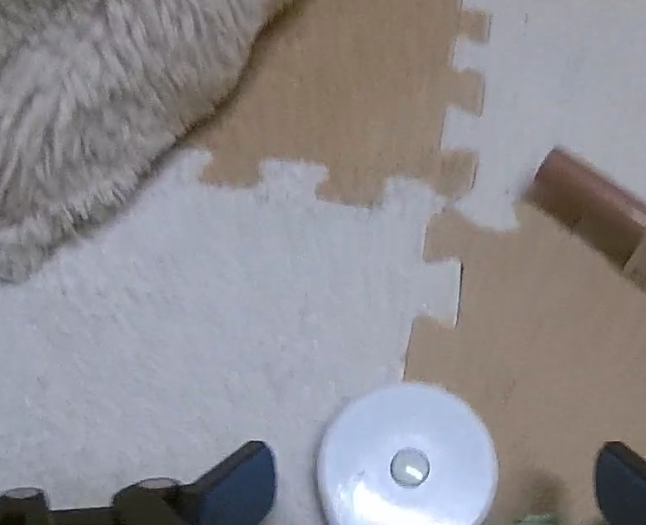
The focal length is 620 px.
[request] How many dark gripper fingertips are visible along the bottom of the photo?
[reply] Two fingertips
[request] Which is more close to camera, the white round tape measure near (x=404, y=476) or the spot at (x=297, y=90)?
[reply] The white round tape measure near (x=404, y=476)
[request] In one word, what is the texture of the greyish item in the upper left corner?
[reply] Furry
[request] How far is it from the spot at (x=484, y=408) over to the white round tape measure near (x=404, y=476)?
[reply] 4.0 cm
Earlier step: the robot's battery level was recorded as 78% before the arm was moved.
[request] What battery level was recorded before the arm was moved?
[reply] The recorded battery level was 78%.
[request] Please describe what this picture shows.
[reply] The picture shows a floor of interlocking white and tan mats, with a fluffy greyish item at the upper left, a brown cylindrical object at the right, and a round white object between dark gripper fingers at the bottom.
